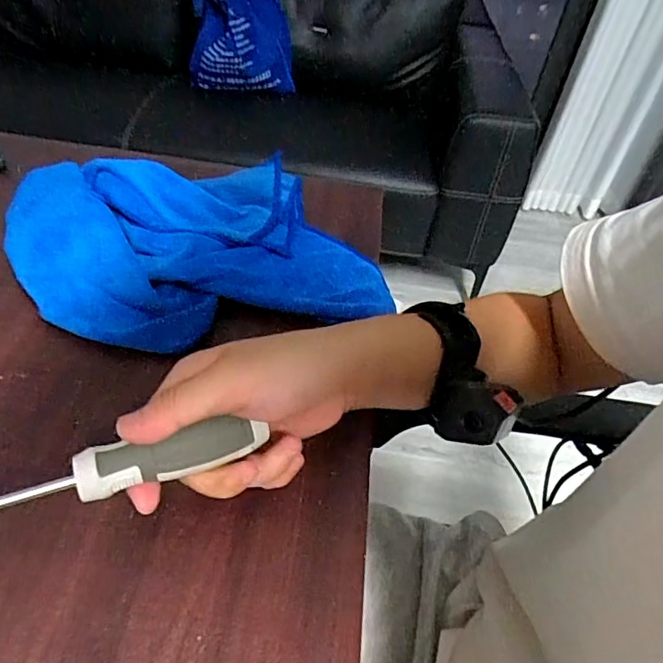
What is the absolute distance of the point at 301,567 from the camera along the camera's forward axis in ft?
0.874

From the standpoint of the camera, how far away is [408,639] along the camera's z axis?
1.400 ft

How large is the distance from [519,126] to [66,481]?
4.122 feet

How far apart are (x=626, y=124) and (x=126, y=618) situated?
2.164m

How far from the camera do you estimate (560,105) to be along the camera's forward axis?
1.858m

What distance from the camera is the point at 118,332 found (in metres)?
0.345

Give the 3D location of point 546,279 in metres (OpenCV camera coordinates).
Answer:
(0.739, -0.184, 1.851)

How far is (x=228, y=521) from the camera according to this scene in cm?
27.8

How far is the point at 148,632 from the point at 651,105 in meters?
2.156

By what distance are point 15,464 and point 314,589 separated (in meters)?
0.177

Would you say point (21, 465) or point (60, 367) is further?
point (60, 367)

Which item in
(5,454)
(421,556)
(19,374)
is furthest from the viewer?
(421,556)

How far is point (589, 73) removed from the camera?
1.774m

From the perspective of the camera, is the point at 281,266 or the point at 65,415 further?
the point at 281,266

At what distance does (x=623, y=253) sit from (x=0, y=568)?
0.367 m

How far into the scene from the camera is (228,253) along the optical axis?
0.399 metres

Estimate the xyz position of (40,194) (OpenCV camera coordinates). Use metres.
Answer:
(-0.228, -0.108, 0.402)

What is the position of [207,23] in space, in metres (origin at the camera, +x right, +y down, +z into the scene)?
(-0.322, -0.800, 1.331)

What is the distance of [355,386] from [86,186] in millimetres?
280

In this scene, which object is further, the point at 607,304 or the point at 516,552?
the point at 516,552

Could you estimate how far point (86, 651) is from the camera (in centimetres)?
23.0

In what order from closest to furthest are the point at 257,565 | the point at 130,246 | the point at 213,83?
the point at 257,565
the point at 130,246
the point at 213,83

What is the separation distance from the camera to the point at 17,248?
37.2 centimetres
